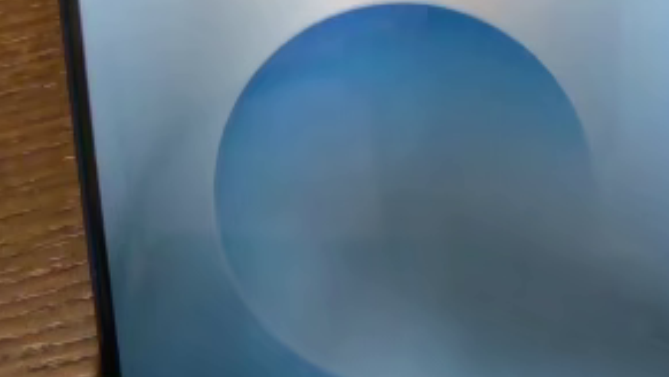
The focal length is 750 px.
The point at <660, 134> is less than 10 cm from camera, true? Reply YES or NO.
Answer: YES.
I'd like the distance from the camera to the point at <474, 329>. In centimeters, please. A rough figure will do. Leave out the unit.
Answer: 8
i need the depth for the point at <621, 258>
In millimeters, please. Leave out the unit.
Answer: 80
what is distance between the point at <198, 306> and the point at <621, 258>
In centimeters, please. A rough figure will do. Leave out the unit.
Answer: 5
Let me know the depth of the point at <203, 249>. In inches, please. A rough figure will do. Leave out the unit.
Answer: 4
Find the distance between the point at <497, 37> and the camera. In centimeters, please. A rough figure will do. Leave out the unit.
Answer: 8
